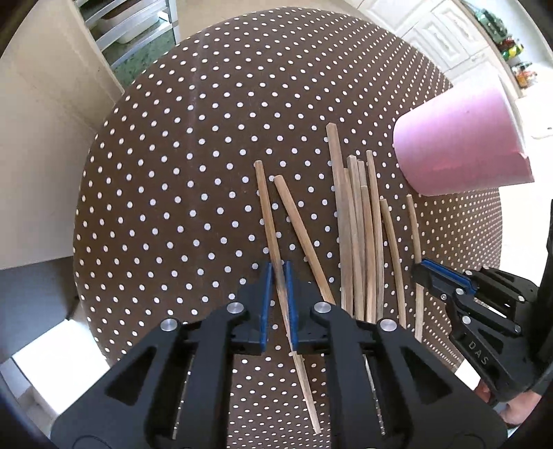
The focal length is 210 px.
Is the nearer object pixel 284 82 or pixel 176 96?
pixel 176 96

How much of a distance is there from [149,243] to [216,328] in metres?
0.093

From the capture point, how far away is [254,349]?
64 mm

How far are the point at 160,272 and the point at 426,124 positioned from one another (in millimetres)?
232

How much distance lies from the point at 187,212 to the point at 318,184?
0.095m

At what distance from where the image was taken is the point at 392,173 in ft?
0.564

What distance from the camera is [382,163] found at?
0.169 metres

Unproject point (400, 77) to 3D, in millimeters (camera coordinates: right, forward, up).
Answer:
(147, 187, 164)

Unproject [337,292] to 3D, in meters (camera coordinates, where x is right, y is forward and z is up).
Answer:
(0.046, 0.154, -0.062)

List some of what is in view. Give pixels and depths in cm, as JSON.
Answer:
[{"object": "round bench", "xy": [173, 172], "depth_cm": 13.2}]

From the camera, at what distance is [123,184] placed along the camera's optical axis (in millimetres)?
122

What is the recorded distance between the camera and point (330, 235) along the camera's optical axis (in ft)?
0.509

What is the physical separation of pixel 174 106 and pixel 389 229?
0.200 m

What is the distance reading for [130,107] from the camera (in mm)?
122

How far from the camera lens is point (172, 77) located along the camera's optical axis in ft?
0.426

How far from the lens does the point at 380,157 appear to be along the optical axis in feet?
0.555

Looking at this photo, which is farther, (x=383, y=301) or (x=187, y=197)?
(x=383, y=301)

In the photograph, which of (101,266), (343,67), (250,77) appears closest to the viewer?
(101,266)
